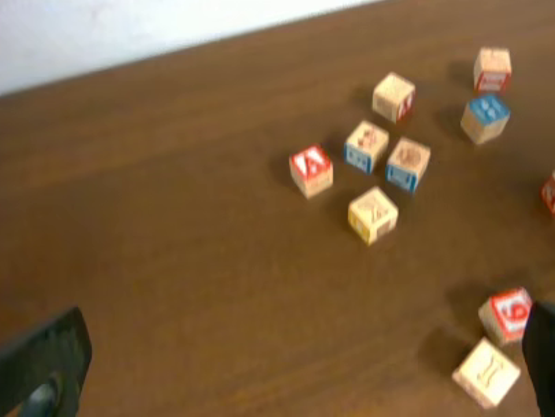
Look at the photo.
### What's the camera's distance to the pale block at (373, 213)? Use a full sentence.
The camera is separated from the pale block at (373, 213) by 37.3 cm.

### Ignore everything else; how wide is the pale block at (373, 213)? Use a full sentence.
A gripper closing on the pale block at (373, 213) needs an opening of about 3.8 cm.

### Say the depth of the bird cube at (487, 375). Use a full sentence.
Seen from the camera, the bird cube at (487, 375) lies at a depth of 30.0 cm.

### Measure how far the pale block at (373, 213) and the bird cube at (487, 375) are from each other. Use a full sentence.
The segment joining the pale block at (373, 213) and the bird cube at (487, 375) has a length of 14.3 cm.

